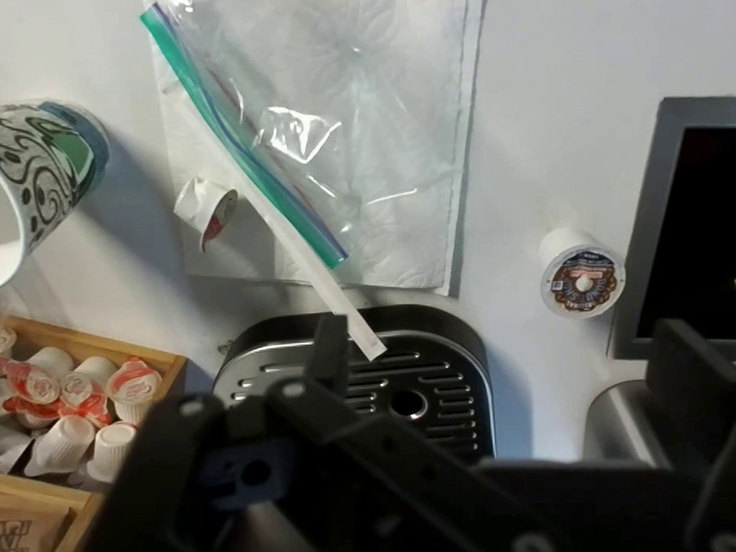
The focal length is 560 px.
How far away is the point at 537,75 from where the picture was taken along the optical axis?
319 mm

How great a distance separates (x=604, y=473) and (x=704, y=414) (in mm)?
54

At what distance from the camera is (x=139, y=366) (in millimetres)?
420

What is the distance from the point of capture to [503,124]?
33.3cm

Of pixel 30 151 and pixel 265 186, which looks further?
pixel 265 186

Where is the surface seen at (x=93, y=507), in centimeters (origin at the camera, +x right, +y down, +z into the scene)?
(-14.7, 12.5, 31.0)

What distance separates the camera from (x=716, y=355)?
13.1 cm

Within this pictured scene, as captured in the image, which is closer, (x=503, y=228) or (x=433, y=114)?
(x=433, y=114)

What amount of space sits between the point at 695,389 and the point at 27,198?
281 mm

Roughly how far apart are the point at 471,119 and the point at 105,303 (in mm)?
289

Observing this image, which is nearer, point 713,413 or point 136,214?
point 713,413

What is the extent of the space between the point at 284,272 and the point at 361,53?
0.496ft

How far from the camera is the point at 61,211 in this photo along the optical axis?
307 millimetres

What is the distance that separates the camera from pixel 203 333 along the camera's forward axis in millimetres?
423

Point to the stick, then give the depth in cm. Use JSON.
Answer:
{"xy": [323, 286], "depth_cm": 35.6}

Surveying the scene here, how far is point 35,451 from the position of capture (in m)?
0.408

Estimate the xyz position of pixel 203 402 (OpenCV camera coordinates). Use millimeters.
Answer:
(-32, 24, 110)

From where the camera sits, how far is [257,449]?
0.368 ft
